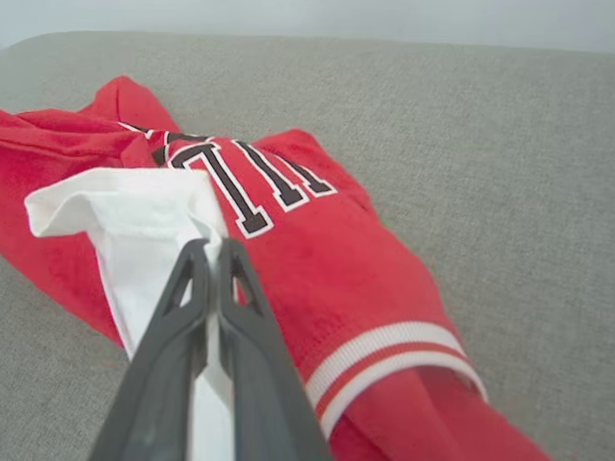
[INFO] straight-line distance the surface at (340, 213) to the surface at (323, 131): 13.2cm
[INFO] deeper of the surface at (23, 141) and the surface at (293, 182): the surface at (23, 141)
[INFO] the surface at (323, 131) range from camera: 27.2cm
[INFO] measured distance the surface at (464, 295) to the surface at (23, 141): 22.1cm
[INFO] the surface at (240, 226) depth from viewpoint: 14.9cm
[INFO] the surface at (73, 91) observed depth: 35.5cm
[INFO] the surface at (240, 226) to the surface at (73, 91) straight line: 30.9cm
